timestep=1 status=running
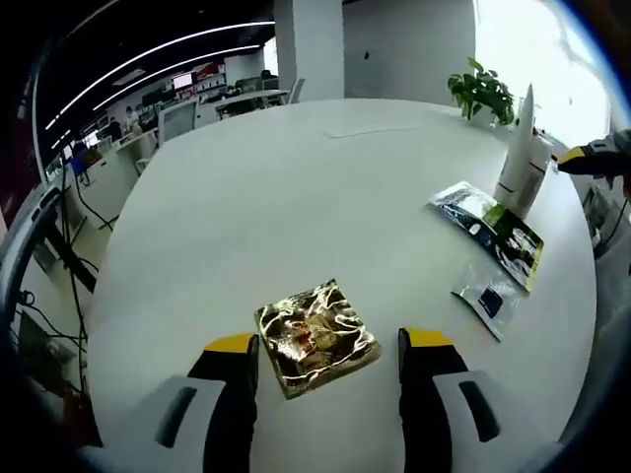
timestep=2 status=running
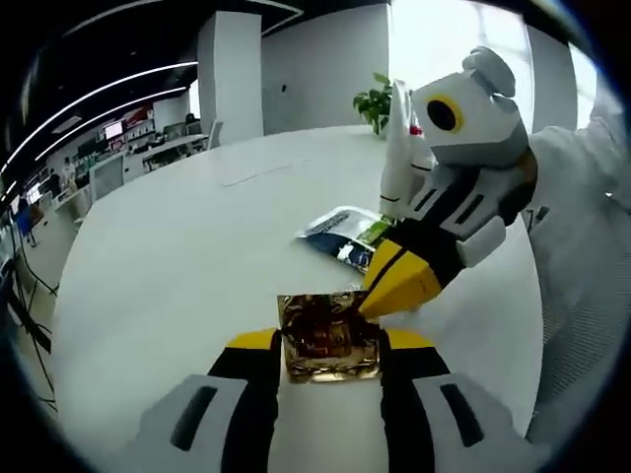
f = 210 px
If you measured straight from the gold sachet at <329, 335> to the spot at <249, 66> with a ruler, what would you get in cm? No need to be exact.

323 cm

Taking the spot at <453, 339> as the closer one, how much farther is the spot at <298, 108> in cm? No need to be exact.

264 cm

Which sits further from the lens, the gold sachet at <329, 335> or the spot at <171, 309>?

the spot at <171, 309>

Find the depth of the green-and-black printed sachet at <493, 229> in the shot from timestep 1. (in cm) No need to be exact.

18 cm

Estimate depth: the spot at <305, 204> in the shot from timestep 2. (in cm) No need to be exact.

32 cm

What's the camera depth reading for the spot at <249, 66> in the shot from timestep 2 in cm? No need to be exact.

204 cm

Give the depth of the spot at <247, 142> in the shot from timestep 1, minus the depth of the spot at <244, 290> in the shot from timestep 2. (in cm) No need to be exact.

22 cm

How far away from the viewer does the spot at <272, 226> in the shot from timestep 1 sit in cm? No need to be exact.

20 cm

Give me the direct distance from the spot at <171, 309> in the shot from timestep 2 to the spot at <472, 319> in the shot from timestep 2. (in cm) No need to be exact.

29 cm

